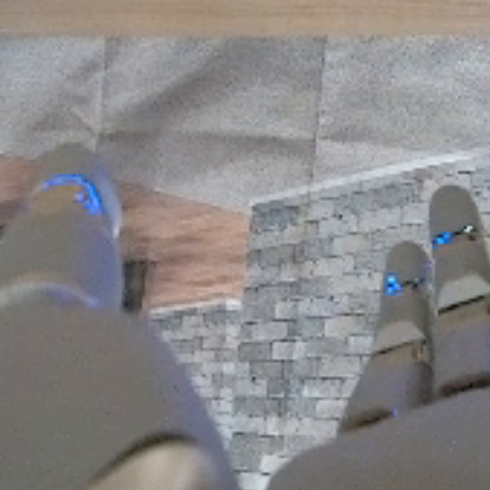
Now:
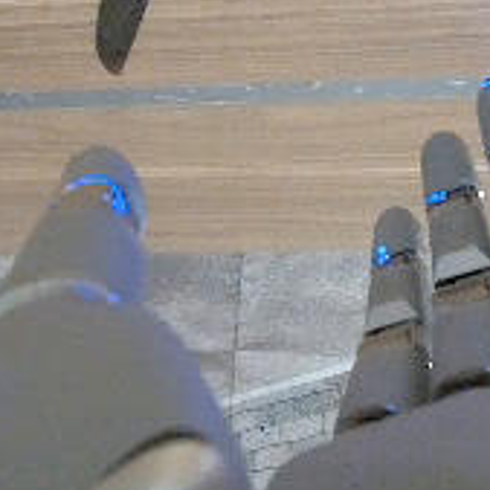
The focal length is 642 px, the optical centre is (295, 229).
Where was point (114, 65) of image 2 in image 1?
out of view
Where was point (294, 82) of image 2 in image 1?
out of view
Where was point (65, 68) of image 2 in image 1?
out of view
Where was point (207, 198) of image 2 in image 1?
out of view
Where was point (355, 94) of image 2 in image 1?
out of view
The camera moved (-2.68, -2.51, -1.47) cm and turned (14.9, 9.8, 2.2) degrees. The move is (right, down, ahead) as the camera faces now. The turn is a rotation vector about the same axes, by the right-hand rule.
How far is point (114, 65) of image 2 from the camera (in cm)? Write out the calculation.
Same point in image 1: out of view, so can't triangulate
Depth ≈ 31.3 cm
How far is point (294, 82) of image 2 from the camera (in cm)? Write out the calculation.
Same point in image 1: out of view, so can't triangulate
Depth ≈ 33.1 cm
